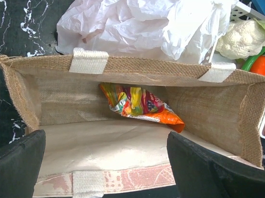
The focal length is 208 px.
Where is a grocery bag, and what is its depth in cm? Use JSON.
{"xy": [139, 22], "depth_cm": 28.7}
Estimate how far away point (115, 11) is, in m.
0.300
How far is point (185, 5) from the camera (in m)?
0.223
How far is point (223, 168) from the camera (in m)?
0.079
